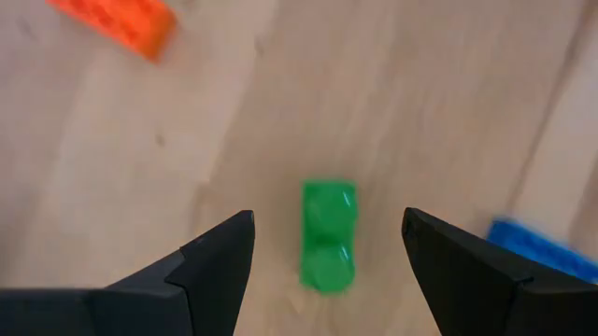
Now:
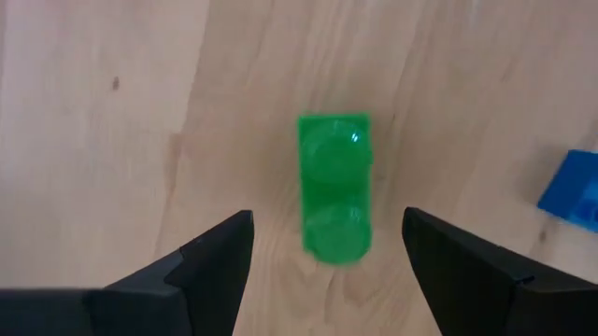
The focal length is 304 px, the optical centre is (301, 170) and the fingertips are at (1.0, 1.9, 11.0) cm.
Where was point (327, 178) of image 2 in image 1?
[326, 228]
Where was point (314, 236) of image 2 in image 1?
[312, 272]
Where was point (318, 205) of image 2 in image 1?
[316, 249]
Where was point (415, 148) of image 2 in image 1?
[386, 211]
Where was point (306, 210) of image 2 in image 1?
[306, 252]
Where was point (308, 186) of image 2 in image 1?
[309, 234]
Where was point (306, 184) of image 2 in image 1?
[307, 232]
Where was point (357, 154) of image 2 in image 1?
[348, 212]
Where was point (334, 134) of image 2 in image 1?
[332, 197]
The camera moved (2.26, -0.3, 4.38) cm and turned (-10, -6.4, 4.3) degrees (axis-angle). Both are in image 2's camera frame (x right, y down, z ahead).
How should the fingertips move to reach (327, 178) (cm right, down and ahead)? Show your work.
In image 1: (326, 228)
Lens distortion: small
With the camera's turn undone = (326, 228) rotated by (10, 6.4, -4.3) degrees = (362, 171)
Shift in x = 362 − 327 = 35 px
Pixels from centre = 362 − 301 = 61 px
Depth = (focal length × move right − pixels from centre × move ahead) ÷ shift = (304 × 2.26 − 61 × 4.38) ÷ 35 = (687.04 − 267.18) ÷ 35 = 419.86 ÷ 35 = 12.0 cm
Right of the camera = (x − centre x) × depth ÷ focal length = (327 − 301) × 12.0 ÷ 304 = 1.0 cm
Down from the camera = (y − centre y) × depth ÷ focal length = (178 − 170) × 12.0 ÷ 304 = 0.3 cm
Offset = (right, down, depth) − fingertips = (1.0, 0.3, 12.0) − (1.0, 1.9, 11.0) = (0.0, -1.6, 1.0) cm
Is that point where the fingertips would close? no
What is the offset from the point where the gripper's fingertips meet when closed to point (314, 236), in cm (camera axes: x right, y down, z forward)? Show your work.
In image 1: (312, 272)
Lens distortion: small
With the camera's turn undone = (312, 272) rotated by (10, 6.4, -4.3) degrees = (351, 214)
Shift in x = 351 − 314 = 37 px
Pixels from centre = 351 − 301 = 50 px
Depth = (focal length × move right − pixels from centre × move ahead) ÷ shift = (304 × 2.26 − 50 × 4.38) ÷ 37 = (687.04 − 219) ÷ 37 = 468.04 ÷ 37 = 12.6 cm
Right of the camera = (x − centre x) × depth ÷ focal length = (314 − 301) × 12.6 ÷ 304 = 0.5 cm
Down from the camera = (y − centre y) × depth ÷ focal length = (236 − 170) × 12.6 ÷ 304 = 2.7 cm
Offset = (right, down, depth) − fingertips = (0.5, 2.7, 12.6) − (1.0, 1.9, 11.0) = (-0.5, 0.8, 1.6) cm
Is that point where the fingertips would close? maybe
